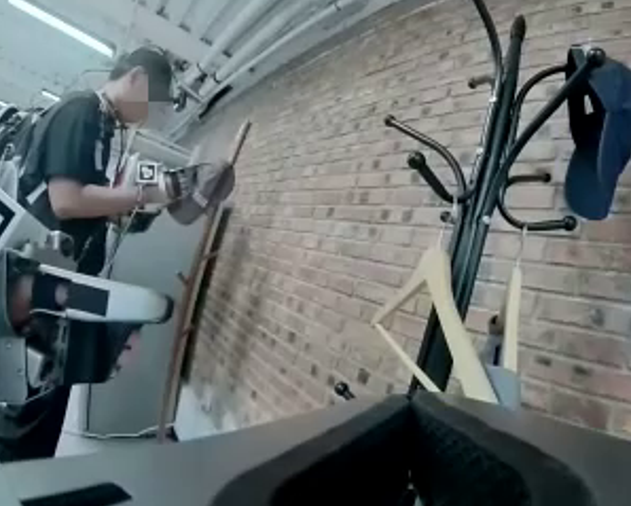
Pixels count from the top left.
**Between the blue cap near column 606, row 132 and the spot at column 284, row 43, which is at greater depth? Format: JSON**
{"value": "spot at column 284, row 43"}

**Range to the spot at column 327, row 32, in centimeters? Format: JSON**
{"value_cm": 173.3}

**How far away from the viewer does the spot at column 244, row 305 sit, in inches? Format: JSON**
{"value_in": 60.9}

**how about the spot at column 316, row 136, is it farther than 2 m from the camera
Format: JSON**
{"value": false}

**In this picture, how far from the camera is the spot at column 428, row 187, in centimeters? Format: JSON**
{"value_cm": 83.8}

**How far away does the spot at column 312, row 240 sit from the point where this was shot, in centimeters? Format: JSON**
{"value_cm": 123.2}

